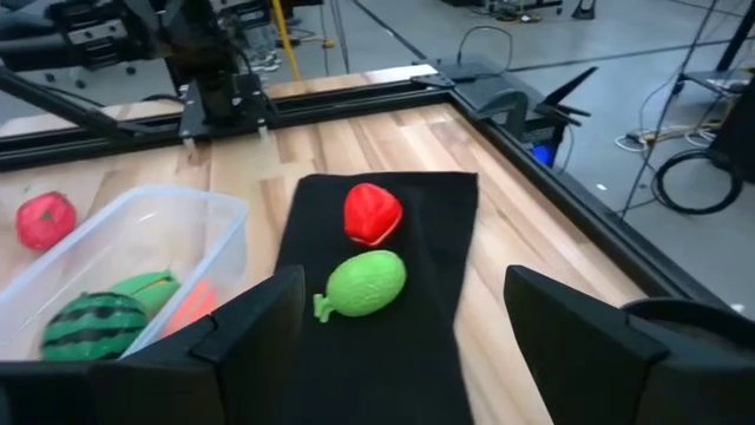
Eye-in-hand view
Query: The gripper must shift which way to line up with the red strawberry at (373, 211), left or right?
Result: Left
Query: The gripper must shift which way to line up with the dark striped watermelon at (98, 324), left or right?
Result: Left
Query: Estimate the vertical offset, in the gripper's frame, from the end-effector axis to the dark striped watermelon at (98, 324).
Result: Down: 92 millimetres
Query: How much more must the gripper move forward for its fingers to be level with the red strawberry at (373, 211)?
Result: 256 millimetres
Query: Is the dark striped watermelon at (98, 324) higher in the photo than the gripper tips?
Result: No
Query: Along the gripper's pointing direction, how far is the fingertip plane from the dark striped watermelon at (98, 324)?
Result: 105 millimetres
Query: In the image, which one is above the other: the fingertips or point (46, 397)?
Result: The fingertips
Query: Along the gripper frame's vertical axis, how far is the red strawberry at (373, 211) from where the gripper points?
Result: Down: 72 millimetres
